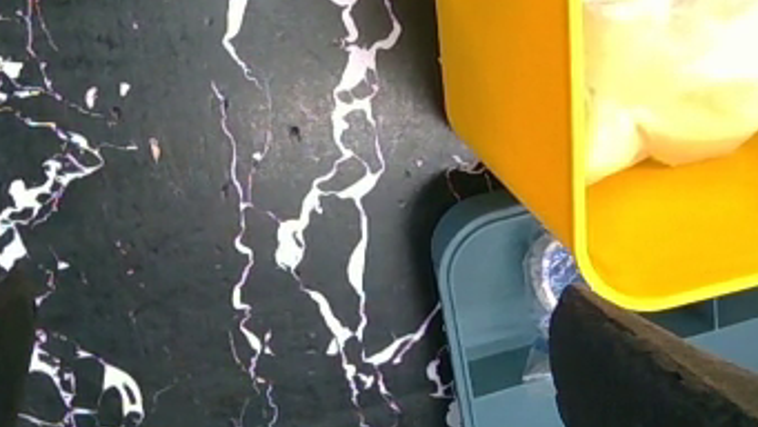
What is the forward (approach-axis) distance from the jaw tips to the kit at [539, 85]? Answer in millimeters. 77 millimeters
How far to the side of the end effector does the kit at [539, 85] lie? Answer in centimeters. right by 6.1 centimeters
